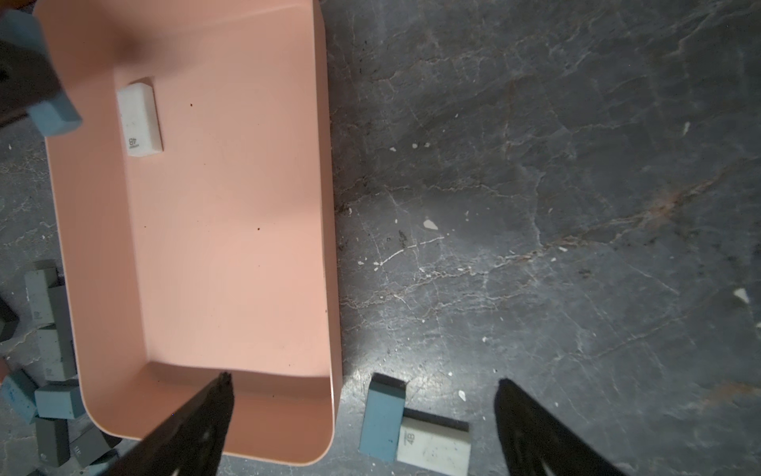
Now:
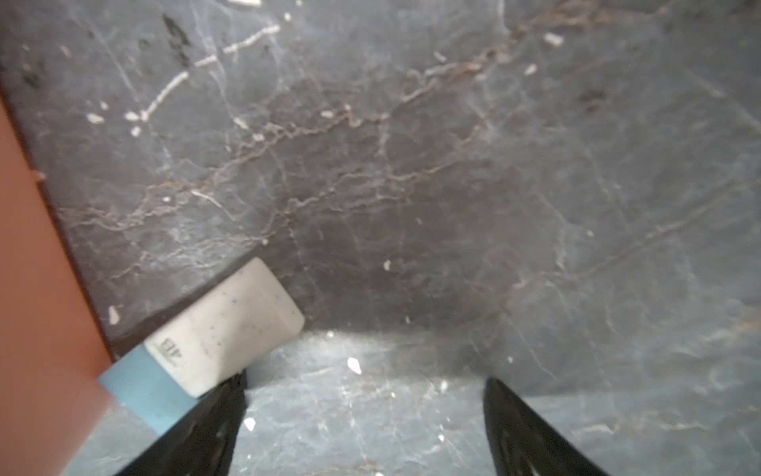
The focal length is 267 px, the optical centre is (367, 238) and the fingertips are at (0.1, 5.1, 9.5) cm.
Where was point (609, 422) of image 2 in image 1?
[630, 461]
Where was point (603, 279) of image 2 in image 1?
[607, 361]
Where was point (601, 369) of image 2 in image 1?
[616, 419]
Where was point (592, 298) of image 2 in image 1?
[602, 371]
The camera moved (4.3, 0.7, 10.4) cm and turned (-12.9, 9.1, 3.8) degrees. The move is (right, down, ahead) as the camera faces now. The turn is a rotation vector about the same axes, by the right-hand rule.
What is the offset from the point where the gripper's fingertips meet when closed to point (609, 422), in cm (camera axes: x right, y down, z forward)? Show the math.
Match in image 1: (630, 461)
Lens distortion: small, but non-square pixels can throw off triangulation
Estimated depth ≈ 10.3 cm
Right of the camera ≈ 9.4 cm
Down from the camera ≈ 6.6 cm
Offset = (right, down, depth) - fingertips = (9.4, 6.6, 10.3) - (0.1, 5.1, 9.5) = (9.3, 1.5, 0.8) cm
Between the fingers? no
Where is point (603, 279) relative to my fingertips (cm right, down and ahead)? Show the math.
Match in image 1: (607, 361)
Lens distortion: small
Corrected for the turn = (607, 361) rotated by (12.9, -9.1, -3.8) degrees = (532, 273)
Shift in x = 532 - 603 = -71 px
Pixels from centre = 532 - 367 = 165 px
Depth = (focal length × move right - pixels from centre × move ahead) / shift = (267 × 4.3 - 165 × 10.4) / (-71) = (1148.1 - 1716) / (-71) = -567.9 / (-71) = 8.0 cm
Right of the camera = (x - centre x) × depth / focal length = (603 - 367) × 8.0 / 267 = 7.1 cm
Down from the camera = (y - centre y) × depth / focal length = (279 - 238) × 8.0 / 267 = 1.2 cm
Offset = (right, down, depth) - fingertips = (7.1, 1.2, 8.0) - (0.1, 5.1, 9.5) = (7.0, -3.9, -1.5) cm
Between the fingers? no
